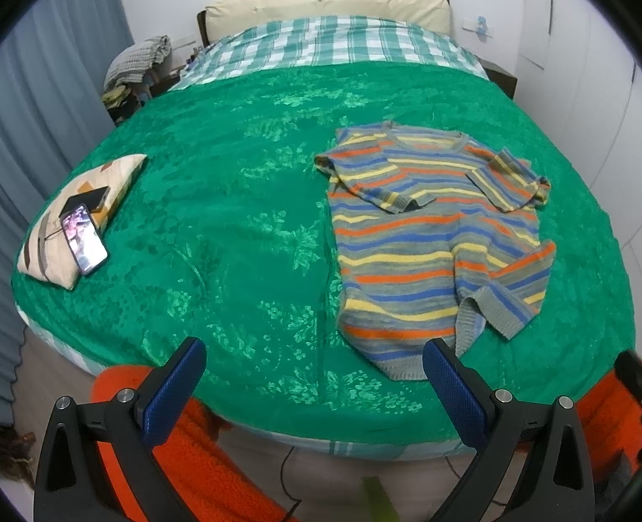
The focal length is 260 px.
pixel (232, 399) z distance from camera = 25 centimetres
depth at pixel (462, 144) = 45 centimetres
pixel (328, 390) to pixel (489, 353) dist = 19 centimetres
